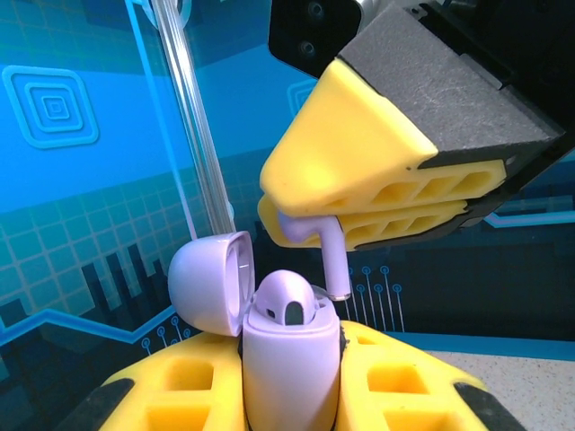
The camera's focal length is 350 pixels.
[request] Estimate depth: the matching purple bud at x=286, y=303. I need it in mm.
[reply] 67 mm
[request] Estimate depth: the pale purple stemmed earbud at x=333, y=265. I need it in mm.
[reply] 89 mm
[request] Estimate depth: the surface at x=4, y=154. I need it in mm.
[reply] 455 mm
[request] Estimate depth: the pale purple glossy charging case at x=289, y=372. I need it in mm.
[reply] 63 mm
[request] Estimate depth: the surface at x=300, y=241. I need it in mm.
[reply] 93 mm
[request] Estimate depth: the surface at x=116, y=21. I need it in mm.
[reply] 625 mm
